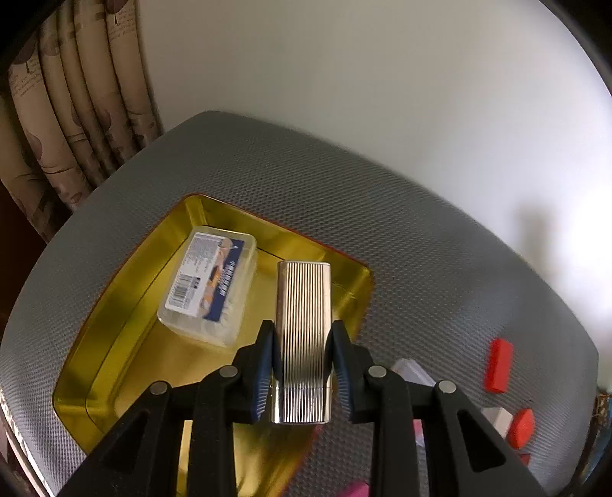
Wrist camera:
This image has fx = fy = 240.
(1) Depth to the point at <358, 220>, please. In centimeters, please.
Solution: approx. 28.9 cm
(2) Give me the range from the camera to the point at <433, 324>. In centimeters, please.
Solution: approx. 22.9 cm
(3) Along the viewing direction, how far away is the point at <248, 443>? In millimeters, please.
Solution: approx. 163 mm
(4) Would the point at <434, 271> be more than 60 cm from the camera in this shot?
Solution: no
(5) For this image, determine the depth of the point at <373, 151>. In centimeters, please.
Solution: approx. 34.2 cm
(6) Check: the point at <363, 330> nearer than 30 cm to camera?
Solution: yes
